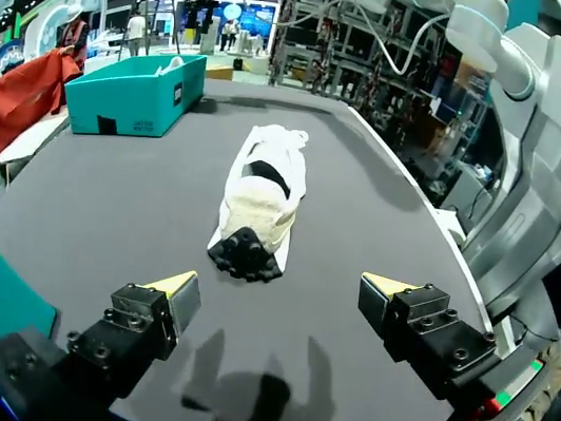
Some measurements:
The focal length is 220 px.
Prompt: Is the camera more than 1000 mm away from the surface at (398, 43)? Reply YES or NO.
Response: YES

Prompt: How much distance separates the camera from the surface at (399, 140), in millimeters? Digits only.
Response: 2609

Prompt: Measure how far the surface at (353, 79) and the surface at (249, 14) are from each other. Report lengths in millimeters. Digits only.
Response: 4424

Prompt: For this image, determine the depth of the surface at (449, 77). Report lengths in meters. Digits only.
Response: 2.035

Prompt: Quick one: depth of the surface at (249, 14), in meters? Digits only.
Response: 4.106

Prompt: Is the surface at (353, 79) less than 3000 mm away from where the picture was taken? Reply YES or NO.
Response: YES

